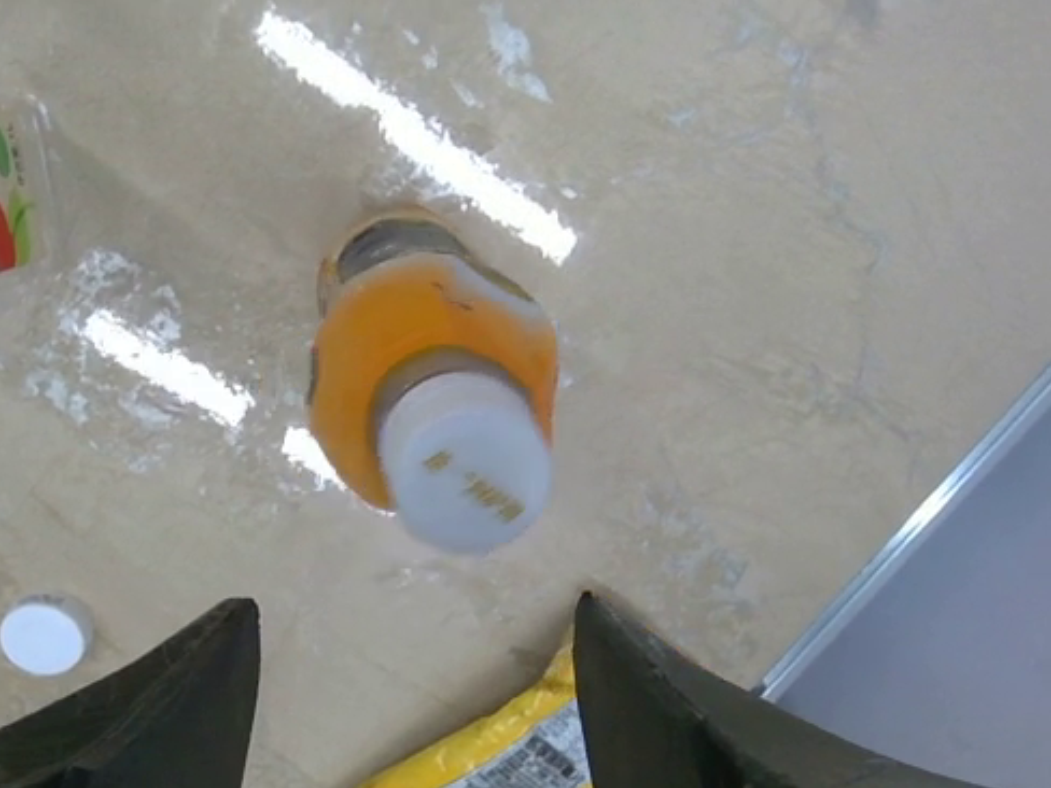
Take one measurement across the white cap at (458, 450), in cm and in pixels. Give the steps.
Real size ≈ 3.6 cm
Edge pixels: (424, 381), (504, 541)
Apparent size = √((504 - 424)² + (541 - 381)²) = 179 px
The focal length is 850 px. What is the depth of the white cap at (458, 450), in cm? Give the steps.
Distance = focal length × real size / apparent size = 850 × 3.6 / 179 = 17.1 cm
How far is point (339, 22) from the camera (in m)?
0.317
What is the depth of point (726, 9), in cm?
32.7
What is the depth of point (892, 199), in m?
0.361
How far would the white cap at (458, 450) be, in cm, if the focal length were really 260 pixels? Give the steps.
Distance = focal length × real size / apparent size = 260 × 3.6 / 179 = 5.2 cm
